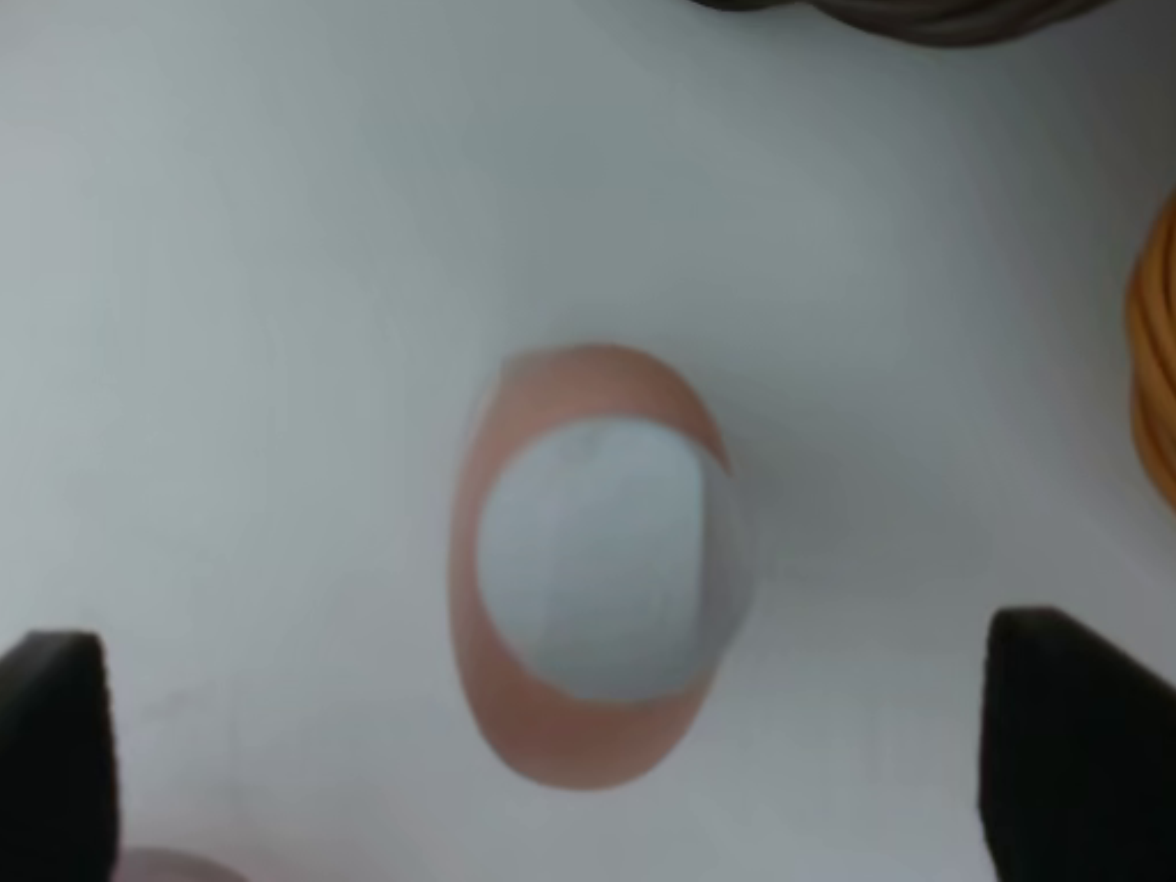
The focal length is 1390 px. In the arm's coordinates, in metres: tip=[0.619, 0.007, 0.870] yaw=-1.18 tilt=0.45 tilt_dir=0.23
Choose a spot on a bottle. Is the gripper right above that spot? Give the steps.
Bottle: at (596, 575)
Where the gripper would land: (491, 616)
Gap right in the picture ≈ 0.010 m
Gap up in the picture ≈ 0.004 m
Picture right, in the arm's axes = (cos(yaw), sin(yaw)) = (cos(-1.18), sin(-1.18)) = (0.381, -0.925)
Picture up, in the arm's axes = (-sin(yaw), cos(yaw)) = (0.925, 0.381)
Move = gap right × picture right + gap up × picture up = 0.010 × (0.381, -0.925) + 0.004 × (0.925, 0.381) = (0.008, -0.008) m
New position = tip + move = (0.619, 0.007) + (0.008, -0.008) = (0.627, -0.001) m
Distance to move = √(0.008² + (-0.008)²) = 0.011 m
Lined up (within 0.02 m)? 0.011 < 0.02, so yes
